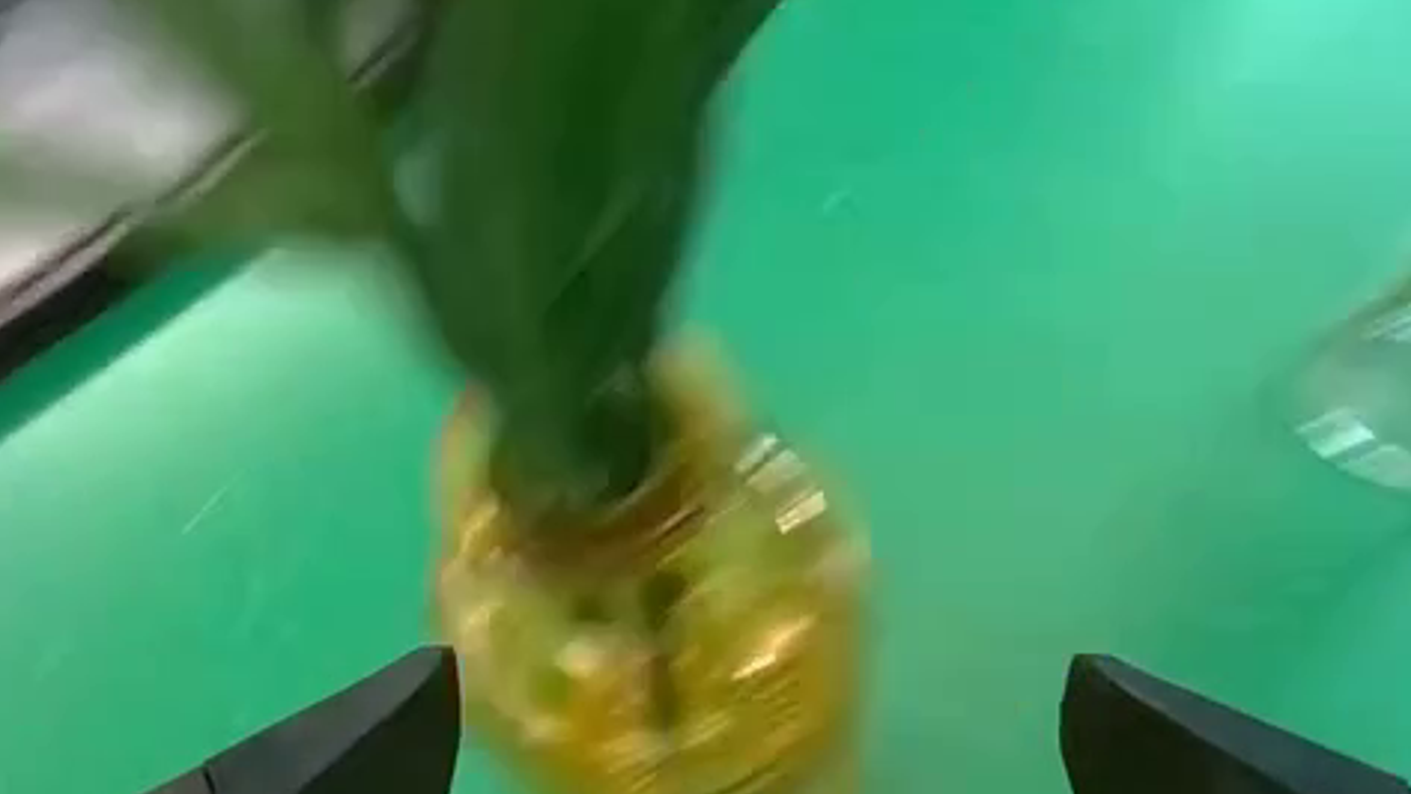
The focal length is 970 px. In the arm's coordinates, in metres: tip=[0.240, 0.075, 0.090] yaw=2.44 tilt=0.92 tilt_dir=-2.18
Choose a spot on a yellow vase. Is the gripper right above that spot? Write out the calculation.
Yellow vase: at (648, 658)
Spot straight below the gripper: (743, 785)
Gap right in the picture ≈ -0.010 m
Gap up in the picture ≈ 0.012 m
Picture right, in the arm's axes = (cos(yaw), sin(yaw)) = (cos(2.44), sin(2.44)) = (-0.764, 0.645)
Picture up, in the arm's axes = (-sin(yaw), cos(yaw)) = (-0.645, -0.764)
Move = gap right · picture right + gap up · picture up = -0.010 · (-0.764, 0.645) + 0.012 · (-0.645, -0.764) = (0.000, -0.016) m
Goal = tip + move = (0.240, 0.075) + (0.000, -0.016) = (0.240, 0.059) m
Length of the move = √(0.000² + (-0.016)²) = 0.016 m
Lined up (within 0.02 m)? 0.016 < 0.02, so yes
